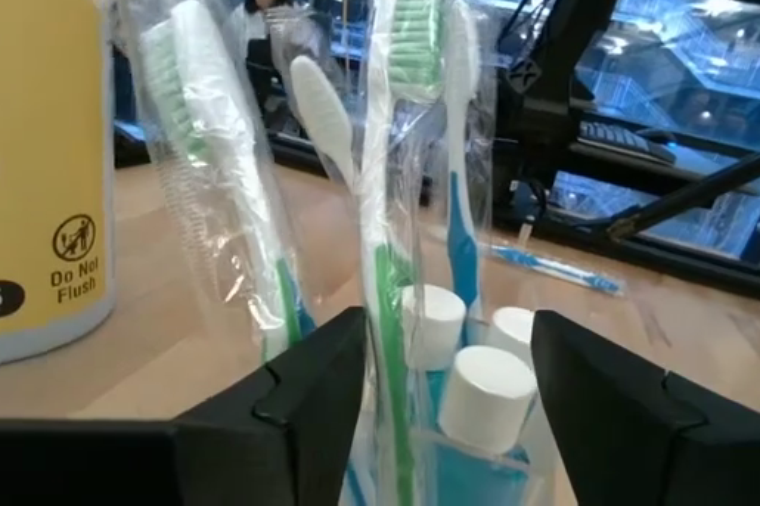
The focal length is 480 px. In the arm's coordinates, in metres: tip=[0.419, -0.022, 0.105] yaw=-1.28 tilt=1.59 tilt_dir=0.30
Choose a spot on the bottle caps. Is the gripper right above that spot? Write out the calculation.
Bottle caps: at (486, 388)
Spot straight below the gripper: below the image
Gap right in the image ≈ 0.016 m
Gap up in the image ≈ 0.007 m
Image right, in the arm's axes = (cos(yaw), sin(yaw)) = (cos(-1.28), sin(-1.28)) = (0.287, -0.958)
Image up, in the arm's axes = (-sin(yaw), cos(yaw)) = (0.958, 0.287)
Move = gap right × image right + gap up × image up = 0.016 × (0.287, -0.958) + 0.007 × (0.958, 0.287) = (0.011, -0.013) m
New position = tip + move = (0.419, -0.022) + (0.011, -0.013) = (0.430, -0.035) m
Distance to move = √(0.011² + (-0.013)²) = 0.017 m
Lined up (within 0.02 m)? 0.017 < 0.02, so yes
